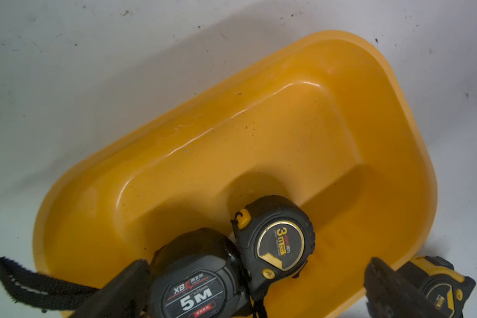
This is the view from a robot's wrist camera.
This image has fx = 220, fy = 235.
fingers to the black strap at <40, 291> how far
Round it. Approx. 12 cm.
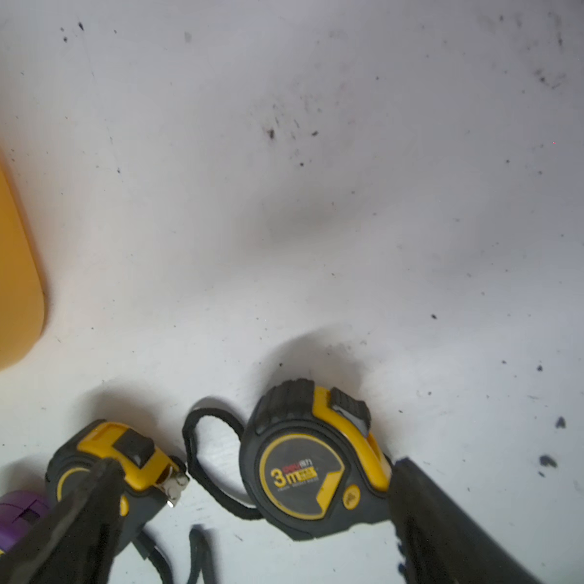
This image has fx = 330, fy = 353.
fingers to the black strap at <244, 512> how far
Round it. Approx. 11 cm.
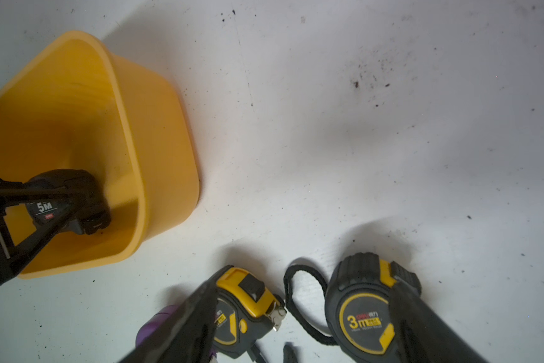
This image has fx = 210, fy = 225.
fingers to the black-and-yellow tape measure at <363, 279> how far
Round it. Approx. 5 cm.
